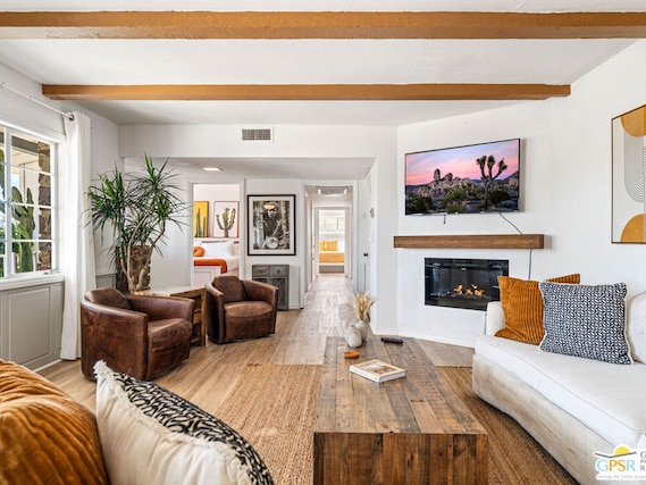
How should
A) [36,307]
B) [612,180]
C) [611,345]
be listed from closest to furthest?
1. [611,345]
2. [612,180]
3. [36,307]

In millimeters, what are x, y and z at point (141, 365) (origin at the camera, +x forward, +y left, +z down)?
(3148, 1408, 953)

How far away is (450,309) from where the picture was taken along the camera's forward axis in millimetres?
4443

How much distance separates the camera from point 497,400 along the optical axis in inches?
101

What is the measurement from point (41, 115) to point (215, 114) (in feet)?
5.11

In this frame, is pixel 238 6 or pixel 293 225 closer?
pixel 238 6

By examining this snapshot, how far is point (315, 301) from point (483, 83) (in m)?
4.87

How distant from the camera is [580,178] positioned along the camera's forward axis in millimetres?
3421

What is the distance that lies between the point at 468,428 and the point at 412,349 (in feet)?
3.44

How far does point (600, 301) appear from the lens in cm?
226

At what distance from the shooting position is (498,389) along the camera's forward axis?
2552mm

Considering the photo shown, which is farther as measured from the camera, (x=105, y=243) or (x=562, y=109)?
(x=105, y=243)

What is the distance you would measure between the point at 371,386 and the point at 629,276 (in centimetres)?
218

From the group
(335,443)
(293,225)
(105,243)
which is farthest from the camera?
(293,225)

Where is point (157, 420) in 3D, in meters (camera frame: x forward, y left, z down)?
(0.74, 0.30, 0.33)

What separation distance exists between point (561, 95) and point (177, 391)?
414 centimetres

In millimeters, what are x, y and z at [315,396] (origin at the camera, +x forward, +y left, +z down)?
(2948, 56, 1139)

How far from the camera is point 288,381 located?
328 cm

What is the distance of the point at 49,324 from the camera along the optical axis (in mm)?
3689

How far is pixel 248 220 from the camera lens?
673cm

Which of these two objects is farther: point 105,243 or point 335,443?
point 105,243

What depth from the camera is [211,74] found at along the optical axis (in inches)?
131

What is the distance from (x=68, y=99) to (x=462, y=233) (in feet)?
13.5
